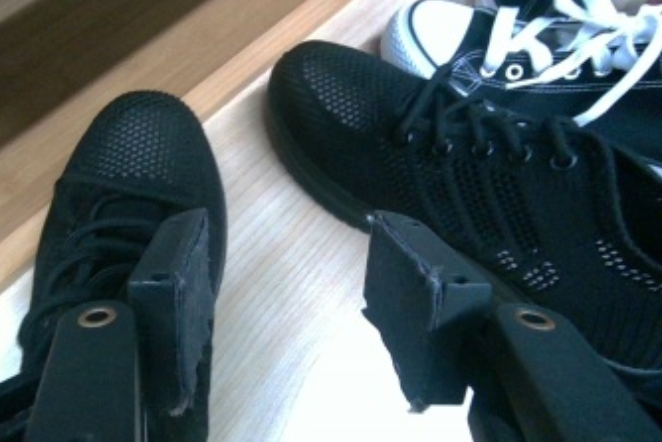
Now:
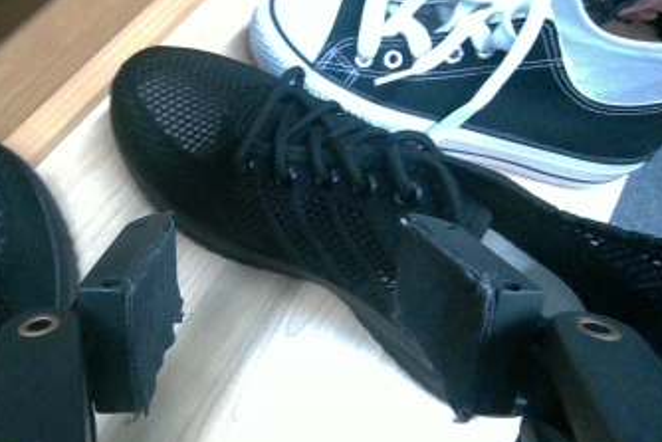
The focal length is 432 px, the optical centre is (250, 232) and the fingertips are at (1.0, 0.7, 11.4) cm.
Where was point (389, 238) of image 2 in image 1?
[535, 200]
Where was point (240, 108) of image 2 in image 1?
[397, 93]
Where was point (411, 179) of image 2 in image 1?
[569, 147]
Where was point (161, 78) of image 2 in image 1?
[324, 65]
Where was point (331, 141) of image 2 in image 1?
[491, 120]
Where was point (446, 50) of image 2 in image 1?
[567, 67]
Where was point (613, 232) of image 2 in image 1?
out of view
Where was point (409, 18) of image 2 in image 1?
[532, 38]
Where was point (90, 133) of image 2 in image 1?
[237, 111]
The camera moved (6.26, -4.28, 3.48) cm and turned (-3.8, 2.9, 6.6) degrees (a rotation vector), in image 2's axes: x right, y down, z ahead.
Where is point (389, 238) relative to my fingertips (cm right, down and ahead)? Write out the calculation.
Same point in image 1: (535, 200)
Lens distortion: small
Corrected for the turn = (535, 200) rotated by (3.8, -2.9, -6.6) degrees = (500, 142)
Shift in x = 500 - 389 = 111 px
Pixels from centre = 500 - 250 = 250 px
Depth = (focal length * move right - pixels from centre * move ahead) / shift = (432 * 6.26 - 250 * 3.48) / 111 = (2704.32 - 870) / 111 = 1834.32 / 111 = 16.5 cm
Right of the camera = (x - centre x) * depth / focal length = (389 - 250) * 16.5 / 432 = 5.3 cm
Down from the camera = (y - centre y) * depth / focal length = (238 - 232) * 16.5 / 432 = 0.2 cm
Offset = (right, down, depth) - fingertips = (5.3, 0.2, 16.5) - (1.0, 0.7, 11.4) = (4.3, -0.5, 5.1) cm
Is that point where the fingertips would close? no
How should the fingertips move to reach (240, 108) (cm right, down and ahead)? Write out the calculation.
Same point in image 1: (397, 93)
Lens distortion: small
Corrected for the turn = (397, 93) rotated by (3.8, -2.9, -6.6) degrees = (358, 48)
Shift in x = 358 - 240 = 118 px
Pixels from centre = 358 - 250 = 108 px
Depth = (focal length * move right - pixels from centre * move ahead) / shift = (432 * 6.26 - 108 * 3.48) / 118 = (2704.32 - 375.84) / 118 = 2328.48 / 118 = 19.7 cm
Right of the camera = (x - centre x) * depth / focal length = (240 - 250) * 19.7 / 432 = -0.5 cm
Down from the camera = (y - centre y) * depth / focal length = (108 - 232) * 19.7 / 432 = -5.7 cm
Offset = (right, down, depth) - fingertips = (-0.5, -5.7, 19.7) - (1.0, 0.7, 11.4) = (-1.5, -6.4, 8.3) cm
Is that point where the fingertips would close? no
